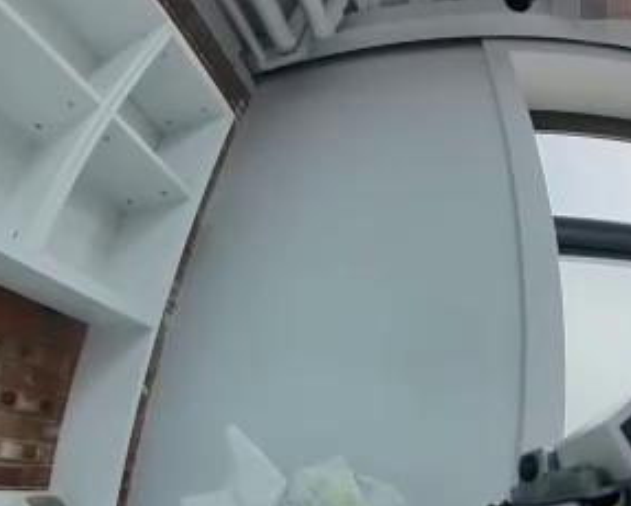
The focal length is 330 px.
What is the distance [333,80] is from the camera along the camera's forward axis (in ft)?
4.933

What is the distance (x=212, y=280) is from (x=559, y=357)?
3.327ft

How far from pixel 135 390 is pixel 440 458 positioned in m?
0.670

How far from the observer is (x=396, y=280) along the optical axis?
874mm

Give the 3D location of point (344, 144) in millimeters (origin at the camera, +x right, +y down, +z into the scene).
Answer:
(102, -395, 1232)

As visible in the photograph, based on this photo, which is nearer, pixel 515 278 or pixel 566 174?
pixel 515 278

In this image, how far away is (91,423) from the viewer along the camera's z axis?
1.846 ft

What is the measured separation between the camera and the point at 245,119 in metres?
1.545

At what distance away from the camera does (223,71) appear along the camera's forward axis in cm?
145.2

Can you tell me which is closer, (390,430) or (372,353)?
(390,430)

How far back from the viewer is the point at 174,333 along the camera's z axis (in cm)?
101.1

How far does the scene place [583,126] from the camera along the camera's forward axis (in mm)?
1348

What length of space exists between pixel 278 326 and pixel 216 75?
1.142 m

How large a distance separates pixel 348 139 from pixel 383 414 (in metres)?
0.954

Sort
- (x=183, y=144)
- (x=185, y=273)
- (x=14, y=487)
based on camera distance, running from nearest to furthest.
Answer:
(x=14, y=487) < (x=183, y=144) < (x=185, y=273)

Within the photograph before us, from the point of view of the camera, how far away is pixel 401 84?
4.407 ft

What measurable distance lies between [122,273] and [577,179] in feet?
5.393

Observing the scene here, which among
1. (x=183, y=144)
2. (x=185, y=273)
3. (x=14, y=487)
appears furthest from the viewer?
(x=185, y=273)

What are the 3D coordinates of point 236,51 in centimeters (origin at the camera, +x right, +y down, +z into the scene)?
(-36.0, -97.6, 154.5)

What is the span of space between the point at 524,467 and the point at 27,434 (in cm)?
94.8

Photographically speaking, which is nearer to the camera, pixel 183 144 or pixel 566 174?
pixel 183 144

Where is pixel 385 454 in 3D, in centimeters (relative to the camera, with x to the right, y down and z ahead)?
(16.4, 44.1, 63.9)

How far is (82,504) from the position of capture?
0.465 meters
